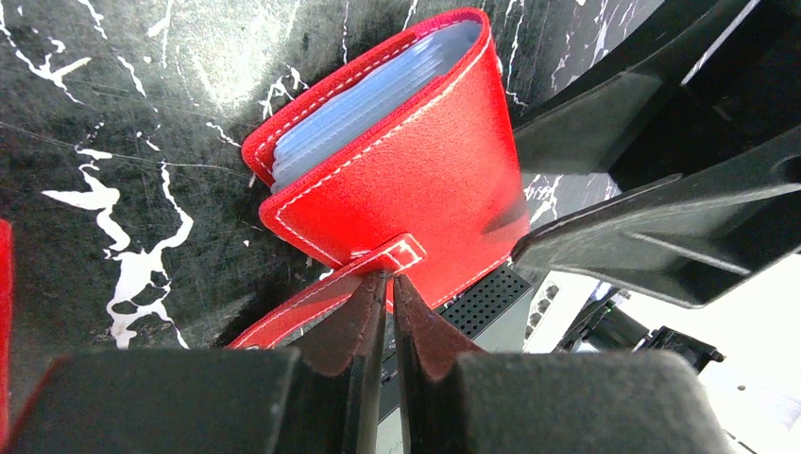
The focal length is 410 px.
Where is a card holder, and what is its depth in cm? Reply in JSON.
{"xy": [382, 156], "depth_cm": 10.3}
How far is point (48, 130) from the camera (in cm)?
8.2
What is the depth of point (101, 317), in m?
0.111
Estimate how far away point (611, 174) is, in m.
0.201
